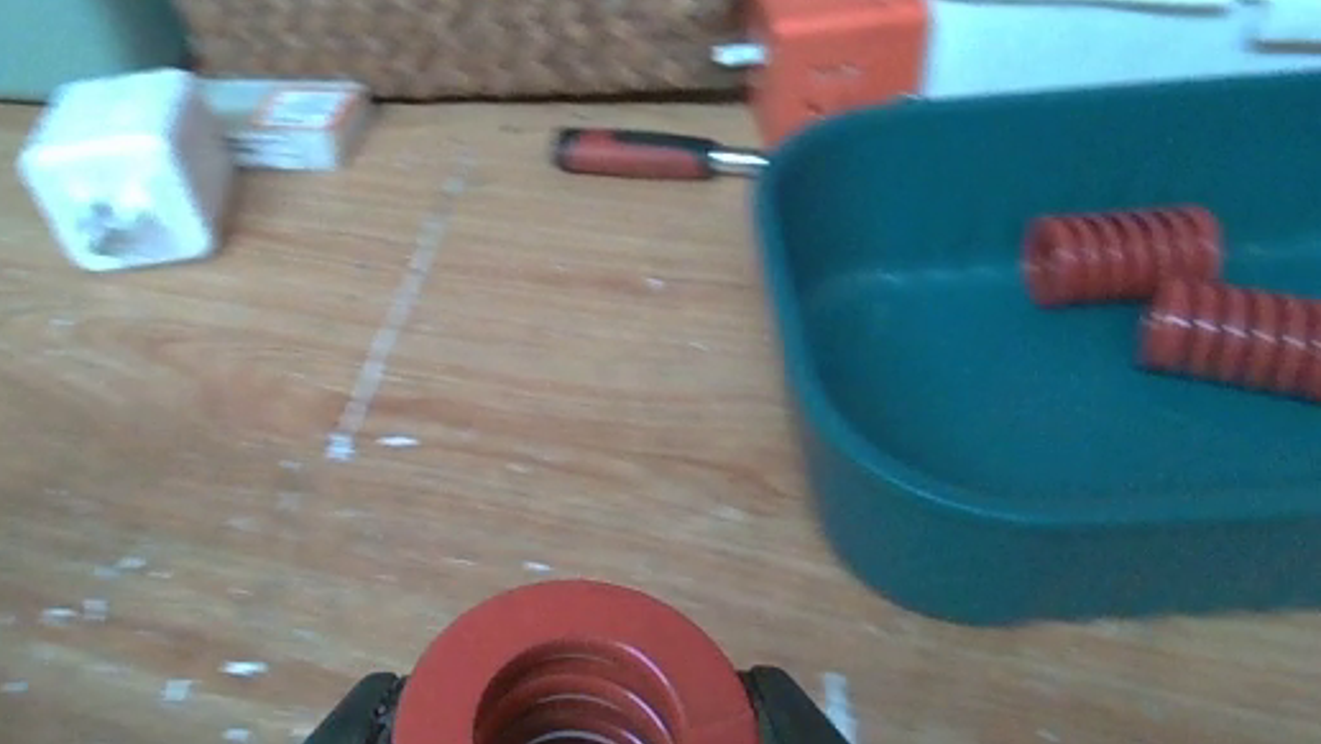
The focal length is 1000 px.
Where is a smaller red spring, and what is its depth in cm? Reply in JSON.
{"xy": [1235, 336], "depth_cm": 28.3}
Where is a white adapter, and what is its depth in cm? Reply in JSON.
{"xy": [123, 162], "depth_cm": 36.3}
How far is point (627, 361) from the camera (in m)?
0.34
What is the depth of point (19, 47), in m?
0.47
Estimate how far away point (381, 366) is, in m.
0.34
